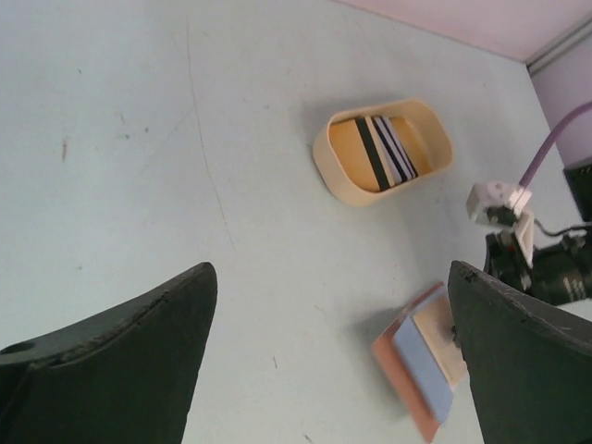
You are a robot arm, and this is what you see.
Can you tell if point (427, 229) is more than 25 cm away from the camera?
Yes
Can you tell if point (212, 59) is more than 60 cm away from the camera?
No
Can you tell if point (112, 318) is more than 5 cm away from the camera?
Yes
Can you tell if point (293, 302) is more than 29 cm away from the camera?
Yes
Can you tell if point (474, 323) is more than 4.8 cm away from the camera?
Yes
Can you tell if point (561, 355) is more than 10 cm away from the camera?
No
